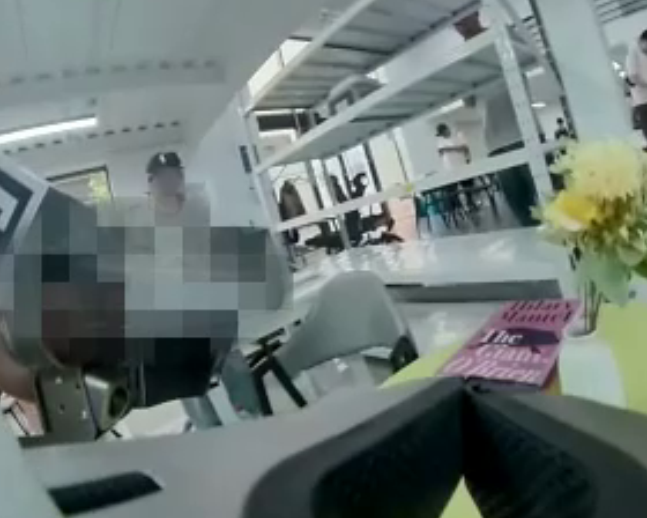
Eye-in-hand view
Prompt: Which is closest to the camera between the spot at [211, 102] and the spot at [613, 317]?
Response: The spot at [613, 317].

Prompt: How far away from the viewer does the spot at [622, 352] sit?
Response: 0.37 m.

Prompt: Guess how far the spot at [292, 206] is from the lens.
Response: 6.56 m.

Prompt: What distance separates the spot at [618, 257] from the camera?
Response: 0.20 m.

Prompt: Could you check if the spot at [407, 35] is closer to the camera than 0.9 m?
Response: No.

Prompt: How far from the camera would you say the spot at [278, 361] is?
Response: 1.24 m.

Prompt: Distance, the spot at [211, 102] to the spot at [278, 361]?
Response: 4.30 m.

